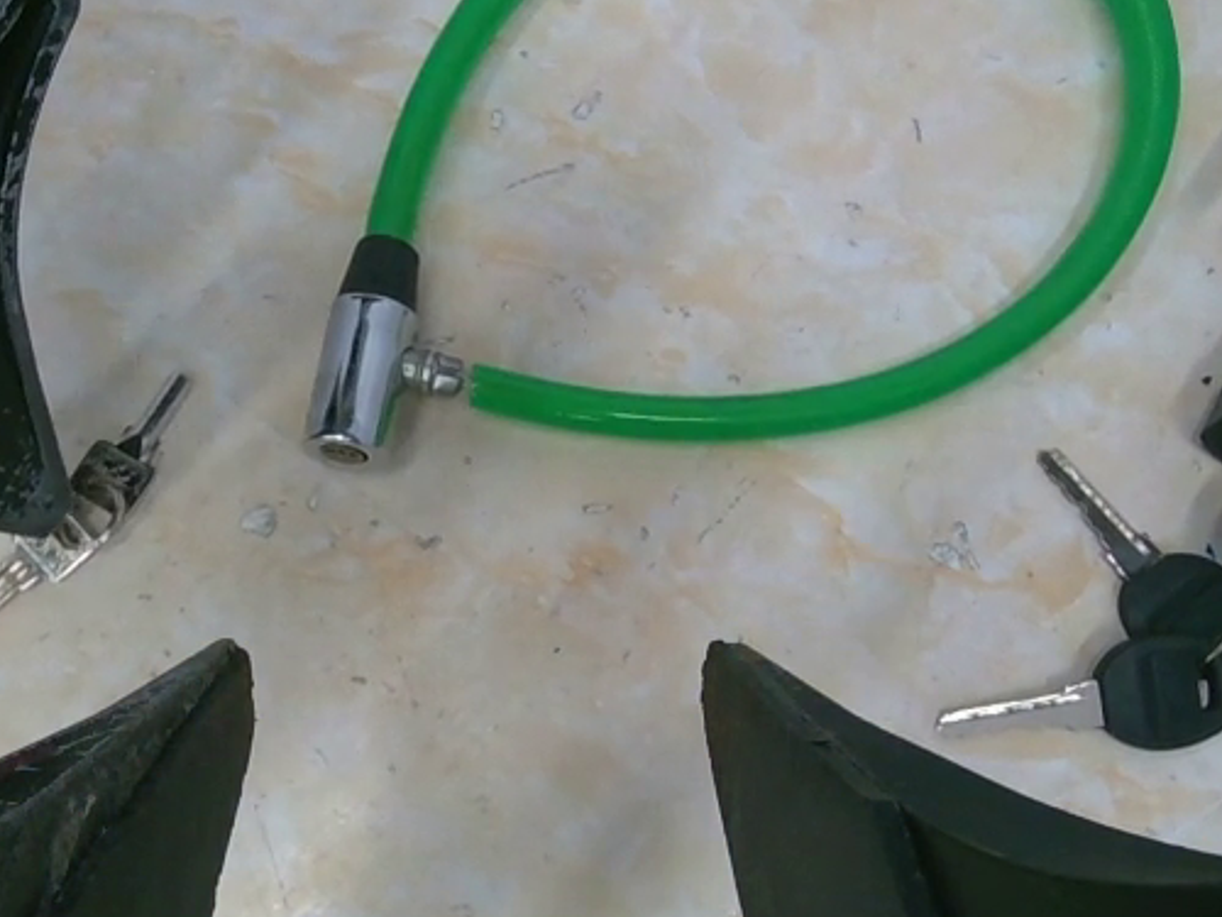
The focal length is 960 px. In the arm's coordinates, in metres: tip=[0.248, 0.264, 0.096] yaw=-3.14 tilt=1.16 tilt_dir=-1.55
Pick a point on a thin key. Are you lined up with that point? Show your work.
Thin key: at (1130, 548)
Spot straight below the gripper: (504, 716)
Error right in the image ≈ 0.151 m
Error up in the image ≈ 0.039 m
Image right, in the arm's axes = (cos(yaw), sin(yaw)) = (cos(-3.14), sin(-3.14)) = (-1.000, -0.002)
Image up, in the arm's axes = (-sin(yaw), cos(yaw)) = (0.002, -1.000)
Move = error right * image right + error up * image up = 0.151 * (-1.000, -0.002) + 0.039 * (0.002, -1.000) = (-0.151, -0.039) m
Goal = tip + move = (0.248, 0.264) + (-0.151, -0.039) = (0.097, 0.225) m
Distance to move = sqrt((-0.151)^2 + (-0.039)^2) = 0.156 m
Lined up (within 0.02 m)? 0.156 >= 0.02, so no
